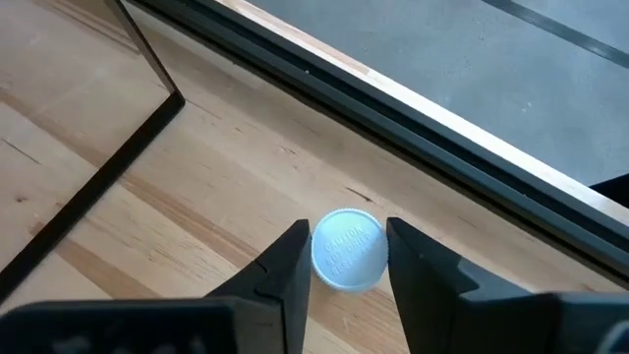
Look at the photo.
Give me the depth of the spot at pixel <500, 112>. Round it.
Around 116 centimetres.

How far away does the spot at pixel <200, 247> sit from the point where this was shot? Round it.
Looks like 16 centimetres.

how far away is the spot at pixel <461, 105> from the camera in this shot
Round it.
116 centimetres from the camera.

